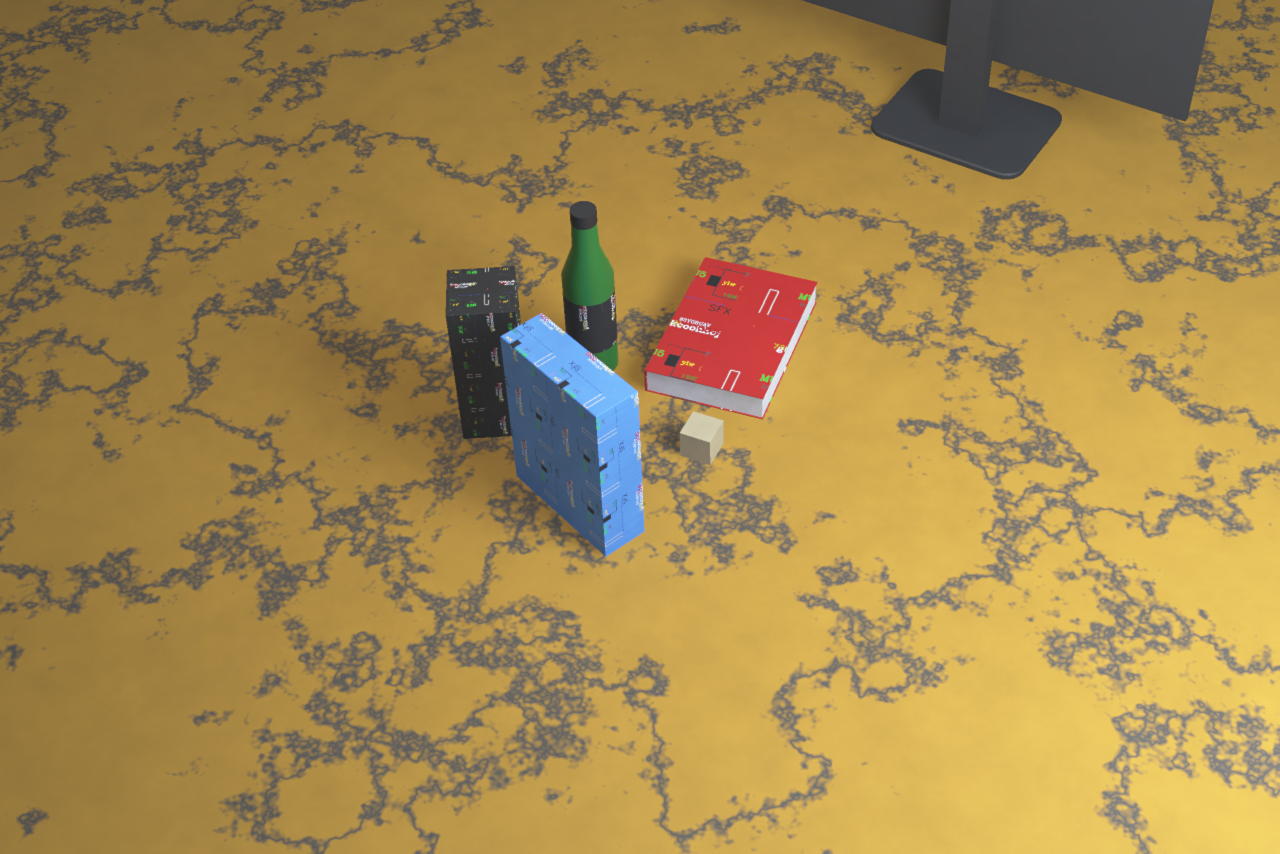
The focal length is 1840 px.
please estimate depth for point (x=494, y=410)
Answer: 208 centimetres
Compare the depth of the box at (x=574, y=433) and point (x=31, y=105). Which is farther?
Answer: Point (x=31, y=105)
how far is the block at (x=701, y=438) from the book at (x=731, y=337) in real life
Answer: 17 centimetres
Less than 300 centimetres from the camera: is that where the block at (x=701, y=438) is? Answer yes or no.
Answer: Yes
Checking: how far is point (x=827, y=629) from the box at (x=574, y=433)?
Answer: 33 centimetres
